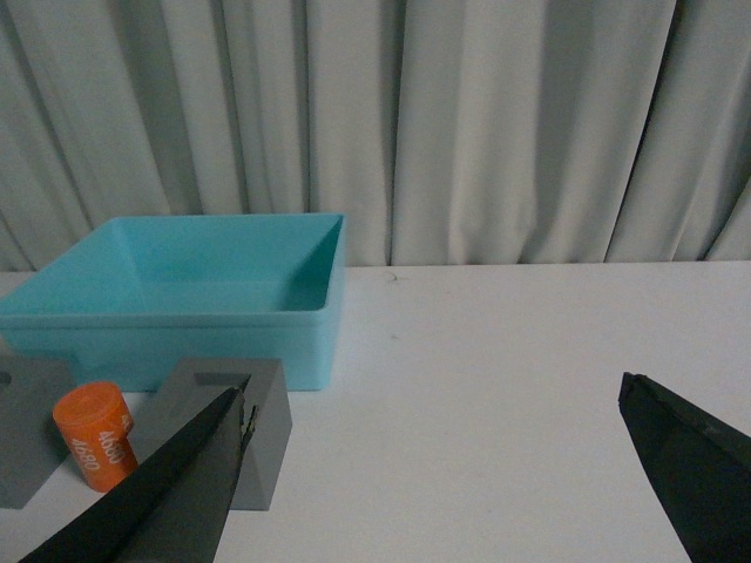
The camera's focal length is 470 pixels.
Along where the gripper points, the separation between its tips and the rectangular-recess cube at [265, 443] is 17 cm.
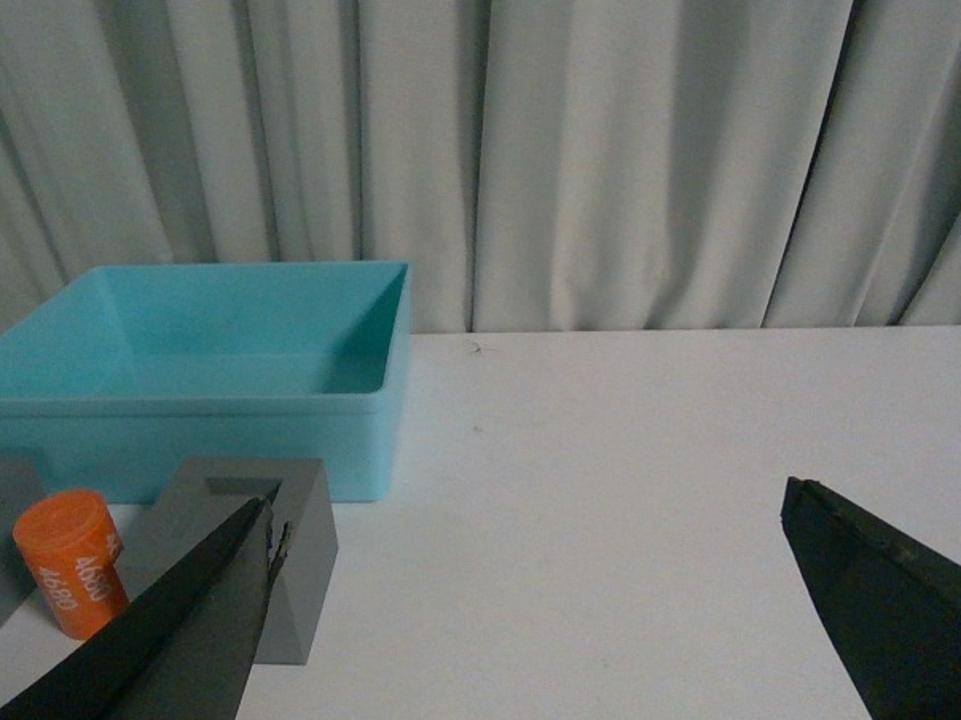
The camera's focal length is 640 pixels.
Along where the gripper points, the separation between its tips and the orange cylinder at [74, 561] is 17 cm.
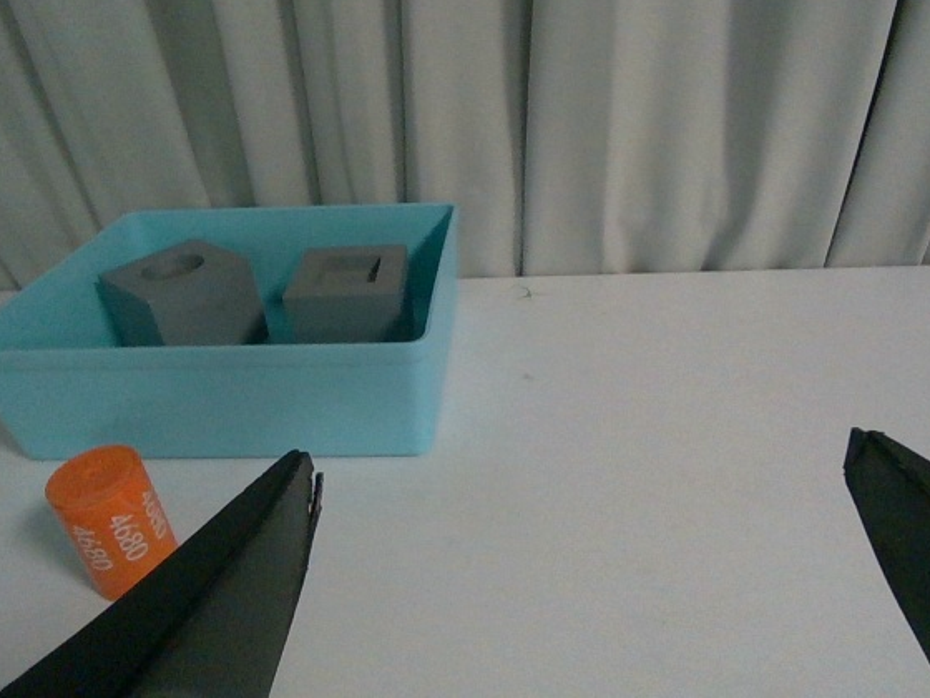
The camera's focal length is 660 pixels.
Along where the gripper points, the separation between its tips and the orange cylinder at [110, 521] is 17 cm.
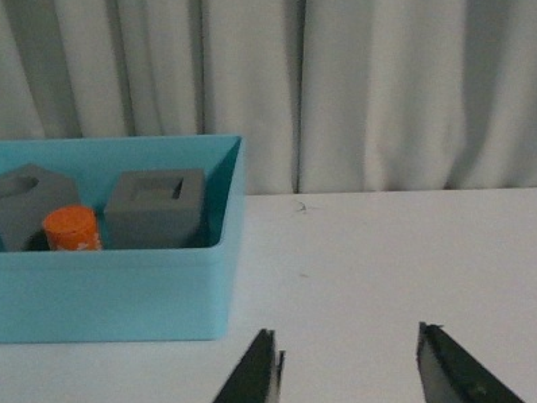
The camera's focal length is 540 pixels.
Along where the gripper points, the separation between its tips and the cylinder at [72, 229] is 34 cm.
